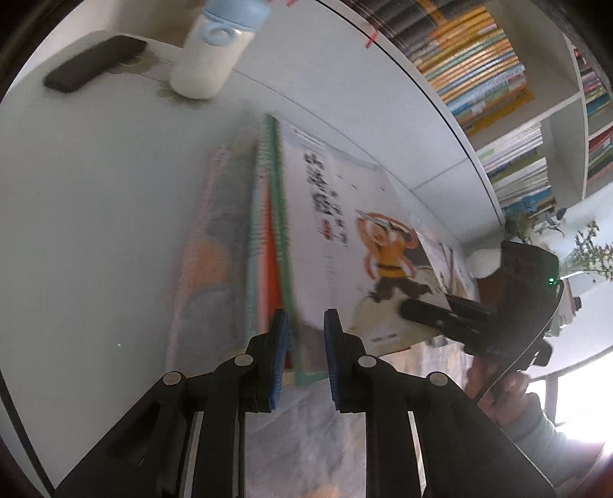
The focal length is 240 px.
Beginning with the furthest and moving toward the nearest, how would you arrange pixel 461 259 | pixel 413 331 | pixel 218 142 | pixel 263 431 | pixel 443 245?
pixel 461 259 > pixel 443 245 > pixel 218 142 > pixel 413 331 > pixel 263 431

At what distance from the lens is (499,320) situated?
155 millimetres

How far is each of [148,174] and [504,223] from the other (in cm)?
88.5

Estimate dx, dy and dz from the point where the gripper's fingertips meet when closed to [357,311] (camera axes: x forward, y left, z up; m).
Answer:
(0.041, -0.039, -0.007)

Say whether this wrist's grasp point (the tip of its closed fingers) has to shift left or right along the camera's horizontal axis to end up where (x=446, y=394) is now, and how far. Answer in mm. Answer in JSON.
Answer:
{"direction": "right", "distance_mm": 47}

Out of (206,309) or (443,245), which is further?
(443,245)

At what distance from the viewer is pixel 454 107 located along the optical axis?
0.334m

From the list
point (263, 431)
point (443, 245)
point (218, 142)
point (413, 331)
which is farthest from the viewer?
point (443, 245)

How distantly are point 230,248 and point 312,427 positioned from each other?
0.537 feet

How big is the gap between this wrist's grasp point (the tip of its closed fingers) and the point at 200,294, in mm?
75

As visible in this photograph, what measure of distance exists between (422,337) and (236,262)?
162 millimetres

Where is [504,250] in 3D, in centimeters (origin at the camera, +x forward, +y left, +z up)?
(17.7, -20.4, 0.6)

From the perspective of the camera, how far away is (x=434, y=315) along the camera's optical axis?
169 millimetres

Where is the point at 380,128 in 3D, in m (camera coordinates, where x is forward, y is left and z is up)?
(0.377, -0.140, 0.237)

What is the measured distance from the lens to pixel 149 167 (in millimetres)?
159

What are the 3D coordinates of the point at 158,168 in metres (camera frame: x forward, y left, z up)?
(0.164, 0.126, 0.075)

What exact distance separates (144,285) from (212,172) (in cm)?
11.8

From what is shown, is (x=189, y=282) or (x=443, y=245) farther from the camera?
(x=443, y=245)

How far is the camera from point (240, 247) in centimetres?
18.2

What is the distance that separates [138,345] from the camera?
4.50 inches

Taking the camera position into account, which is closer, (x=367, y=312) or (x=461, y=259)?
(x=367, y=312)

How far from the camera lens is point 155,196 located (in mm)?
156

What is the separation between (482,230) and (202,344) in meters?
0.824

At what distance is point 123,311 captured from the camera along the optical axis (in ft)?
0.380

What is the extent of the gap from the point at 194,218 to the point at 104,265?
3.19 inches

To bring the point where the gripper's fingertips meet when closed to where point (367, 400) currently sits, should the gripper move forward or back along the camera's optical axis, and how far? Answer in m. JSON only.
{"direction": "back", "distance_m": 0.064}

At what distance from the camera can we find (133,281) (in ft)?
0.417
